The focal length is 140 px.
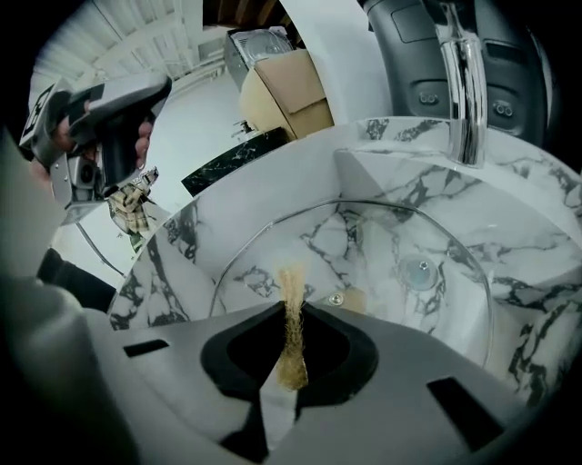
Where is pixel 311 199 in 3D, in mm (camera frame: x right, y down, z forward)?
(37, -67, 255)

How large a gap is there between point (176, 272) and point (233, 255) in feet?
0.317

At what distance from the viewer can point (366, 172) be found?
191 millimetres

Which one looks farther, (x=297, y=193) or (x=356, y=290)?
(x=297, y=193)

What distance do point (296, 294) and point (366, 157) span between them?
0.207m

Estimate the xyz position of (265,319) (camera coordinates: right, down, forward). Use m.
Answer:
(-0.016, 0.053, 0.077)

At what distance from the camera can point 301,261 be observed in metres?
0.238

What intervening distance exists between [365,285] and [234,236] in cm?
21.1

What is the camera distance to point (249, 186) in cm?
19.4

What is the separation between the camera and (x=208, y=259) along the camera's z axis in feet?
0.698

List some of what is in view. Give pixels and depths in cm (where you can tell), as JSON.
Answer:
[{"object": "faucet", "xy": [462, 82]}, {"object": "scrubber", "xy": [291, 318], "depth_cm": 9.6}]

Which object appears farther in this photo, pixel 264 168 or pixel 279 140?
pixel 279 140

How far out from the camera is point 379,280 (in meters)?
0.165

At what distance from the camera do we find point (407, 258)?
167 millimetres

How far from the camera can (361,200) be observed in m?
0.240

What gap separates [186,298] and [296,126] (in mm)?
675

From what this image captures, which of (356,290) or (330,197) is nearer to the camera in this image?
(356,290)

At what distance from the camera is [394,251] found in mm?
185
